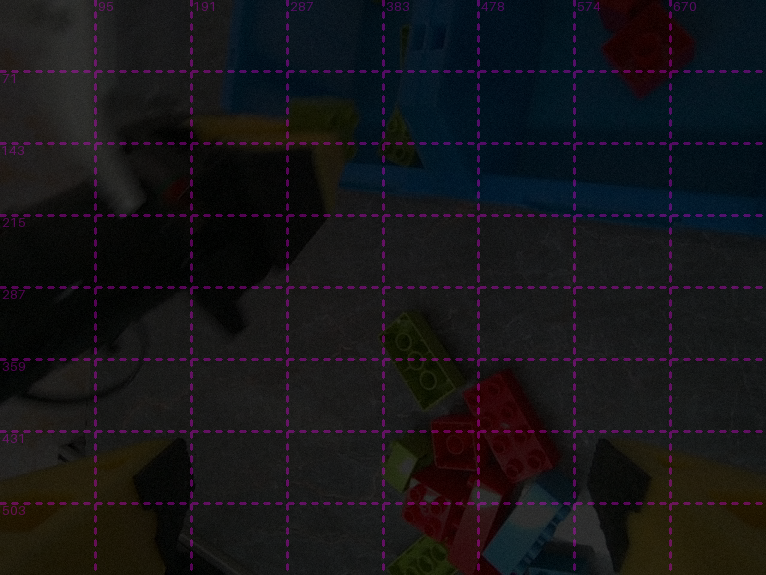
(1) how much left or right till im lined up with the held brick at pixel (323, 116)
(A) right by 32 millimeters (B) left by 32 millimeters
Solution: B
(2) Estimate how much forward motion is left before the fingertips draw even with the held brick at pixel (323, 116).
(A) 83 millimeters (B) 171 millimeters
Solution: B
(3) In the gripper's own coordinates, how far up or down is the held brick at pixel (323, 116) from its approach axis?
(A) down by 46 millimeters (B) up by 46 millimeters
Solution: B
